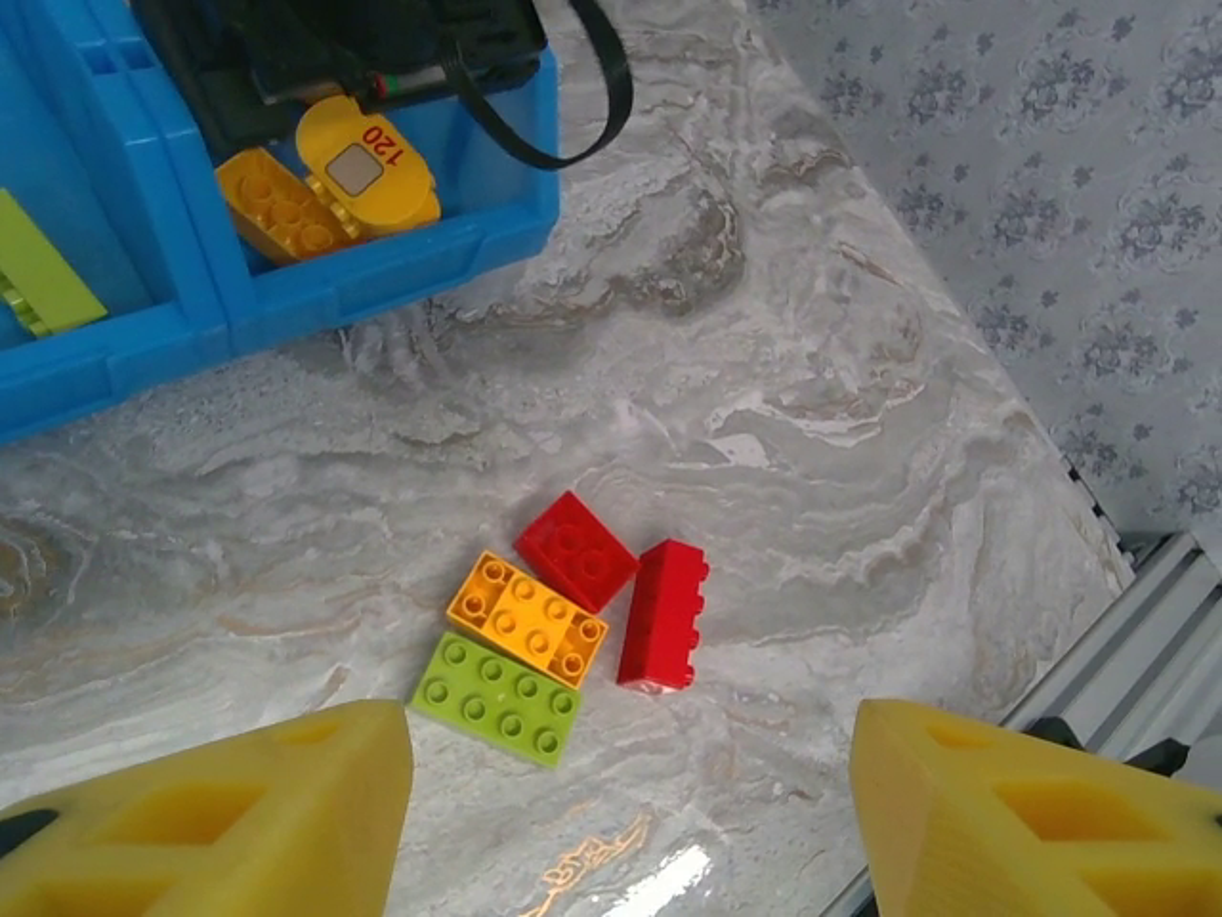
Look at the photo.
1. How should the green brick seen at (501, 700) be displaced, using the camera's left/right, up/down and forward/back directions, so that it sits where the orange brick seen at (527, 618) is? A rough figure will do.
Right by 0.01 meters / up by 0.03 meters / forward by 0.02 meters.
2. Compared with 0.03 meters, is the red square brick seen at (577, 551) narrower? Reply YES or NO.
NO.
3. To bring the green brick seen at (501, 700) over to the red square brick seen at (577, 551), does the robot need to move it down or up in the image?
Up.
